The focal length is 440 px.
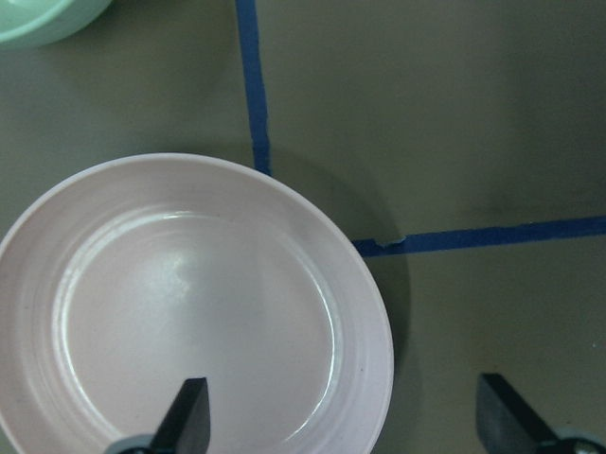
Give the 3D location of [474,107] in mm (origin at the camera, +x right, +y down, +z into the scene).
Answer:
(86, -61, 226)

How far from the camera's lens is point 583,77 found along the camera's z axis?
8.74 inches

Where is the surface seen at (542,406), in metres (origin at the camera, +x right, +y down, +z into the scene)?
(0.130, 0.100, 0.242)

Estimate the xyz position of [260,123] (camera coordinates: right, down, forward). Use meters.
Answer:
(-0.024, -0.054, 0.230)

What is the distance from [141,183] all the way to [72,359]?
0.109m

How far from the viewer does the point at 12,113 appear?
0.233 m

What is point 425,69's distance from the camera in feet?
0.736

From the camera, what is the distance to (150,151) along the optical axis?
23.4 cm

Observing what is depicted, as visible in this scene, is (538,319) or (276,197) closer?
(276,197)

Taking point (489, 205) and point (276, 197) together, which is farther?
point (489, 205)

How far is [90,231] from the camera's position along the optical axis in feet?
0.730

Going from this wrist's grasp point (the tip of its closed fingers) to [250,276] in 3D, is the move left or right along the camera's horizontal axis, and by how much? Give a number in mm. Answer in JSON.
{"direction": "left", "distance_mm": 42}

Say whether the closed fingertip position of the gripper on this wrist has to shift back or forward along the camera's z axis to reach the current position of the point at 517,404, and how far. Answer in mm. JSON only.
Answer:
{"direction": "back", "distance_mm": 37}

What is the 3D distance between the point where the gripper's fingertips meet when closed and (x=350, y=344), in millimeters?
69

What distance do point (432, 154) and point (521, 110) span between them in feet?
0.165

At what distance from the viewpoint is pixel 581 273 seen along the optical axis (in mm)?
233

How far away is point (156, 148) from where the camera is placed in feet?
0.766

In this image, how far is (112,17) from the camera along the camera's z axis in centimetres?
22.6

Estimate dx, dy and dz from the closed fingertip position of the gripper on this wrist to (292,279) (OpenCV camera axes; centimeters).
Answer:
(-2.0, -3.0, 7.0)

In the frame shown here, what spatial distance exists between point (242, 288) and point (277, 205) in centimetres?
5.3

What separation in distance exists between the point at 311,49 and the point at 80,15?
0.107m

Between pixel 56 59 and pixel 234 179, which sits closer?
pixel 234 179

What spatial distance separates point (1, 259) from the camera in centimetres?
20.6

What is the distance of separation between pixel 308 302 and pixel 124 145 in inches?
5.07

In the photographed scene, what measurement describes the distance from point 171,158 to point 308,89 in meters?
0.079
